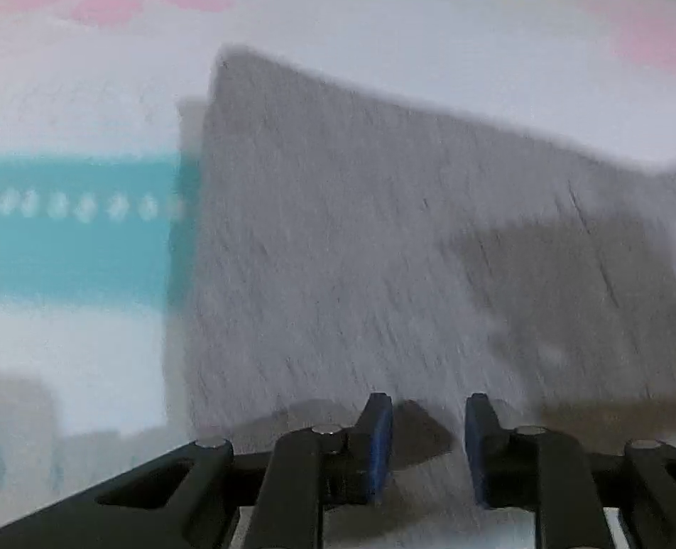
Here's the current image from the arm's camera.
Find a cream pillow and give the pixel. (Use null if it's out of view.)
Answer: null
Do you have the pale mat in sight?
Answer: yes
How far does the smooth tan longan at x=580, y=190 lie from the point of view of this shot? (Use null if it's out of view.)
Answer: null
